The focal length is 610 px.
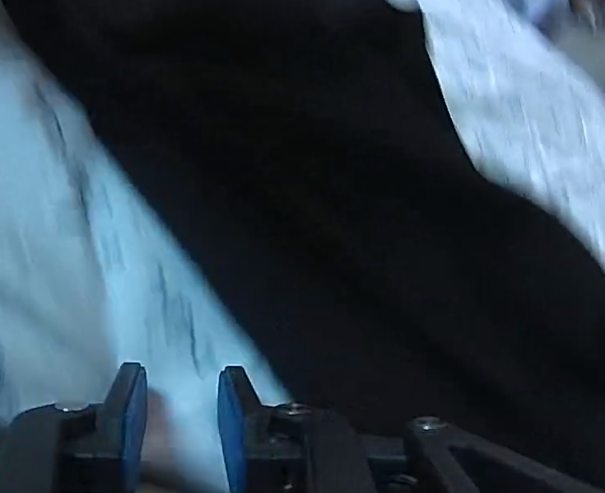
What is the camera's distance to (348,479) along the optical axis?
7.5 cm

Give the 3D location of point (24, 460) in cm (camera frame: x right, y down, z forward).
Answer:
(-3.7, 3.0, 7.3)

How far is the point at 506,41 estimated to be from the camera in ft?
2.123

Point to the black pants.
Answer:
(307, 170)

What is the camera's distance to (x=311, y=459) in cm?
8.0

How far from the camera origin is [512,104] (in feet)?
1.668

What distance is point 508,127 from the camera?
467mm

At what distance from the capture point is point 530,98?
1.822 ft

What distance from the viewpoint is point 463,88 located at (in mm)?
458

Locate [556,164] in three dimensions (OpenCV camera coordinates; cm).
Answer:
(21.9, -6.8, 48.6)

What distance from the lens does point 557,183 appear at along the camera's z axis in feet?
1.503

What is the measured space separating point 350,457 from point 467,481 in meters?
0.017
